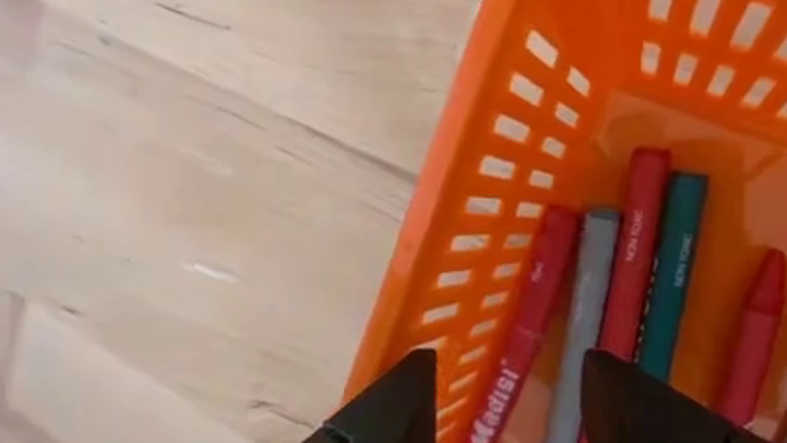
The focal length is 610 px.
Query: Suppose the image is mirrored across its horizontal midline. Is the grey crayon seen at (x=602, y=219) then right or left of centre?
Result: right
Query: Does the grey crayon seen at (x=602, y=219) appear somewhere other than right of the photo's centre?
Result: no
